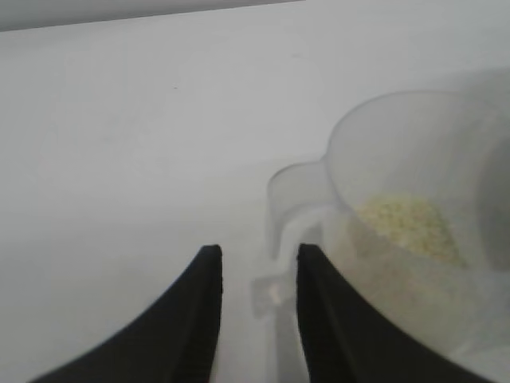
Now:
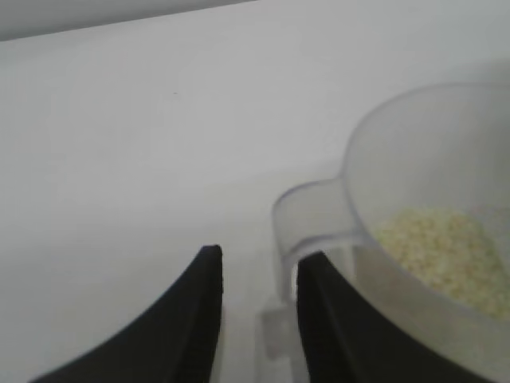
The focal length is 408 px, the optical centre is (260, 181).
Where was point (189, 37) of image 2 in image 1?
[190, 36]
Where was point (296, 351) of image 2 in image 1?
[280, 310]
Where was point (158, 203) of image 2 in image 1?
[163, 185]
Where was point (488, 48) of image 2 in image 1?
[461, 62]
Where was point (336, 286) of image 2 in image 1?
on the gripper
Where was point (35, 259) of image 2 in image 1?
[52, 229]
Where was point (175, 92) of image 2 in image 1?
[178, 87]
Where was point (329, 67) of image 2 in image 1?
[319, 71]
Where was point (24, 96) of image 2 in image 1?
[35, 83]
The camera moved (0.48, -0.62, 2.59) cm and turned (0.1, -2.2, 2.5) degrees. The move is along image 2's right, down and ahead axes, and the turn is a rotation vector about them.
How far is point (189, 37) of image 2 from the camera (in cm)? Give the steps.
Match in image 1: (190, 36)
Lens distortion: small
Without the rotation = (190, 36) rotated by (-0.1, 2.2, -2.5) degrees = (200, 41)
Disparity in x = 200 - 189 = 11 px
Pixels from centre = 200 - 260 = -60 px
Depth = (focal length * move right - pixels from centre * move ahead) / disparity = (408 * 0.48 - (-60) * 2.59) / 11 = (195.84 - (-155.4)) / 11 = 351.24 / 11 = 31.9 cm
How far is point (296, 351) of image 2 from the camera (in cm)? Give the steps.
Match in image 1: (280, 310)
Lens distortion: small
Without the rotation = (280, 310) rotated by (-0.1, 2.2, -2.5) degrees = (301, 310)
Disparity in y = 310 - 351 = -41 px
Pixels from centre = 310 - 181 = 129 px
Depth = (focal length * move down - pixels from centre * move ahead) / disparity = (408 * (-0.62) - 129 * 2.59) / (-41) = (-252.96 - 334.11) / (-41) = -587.07 / (-41) = 14.3 cm
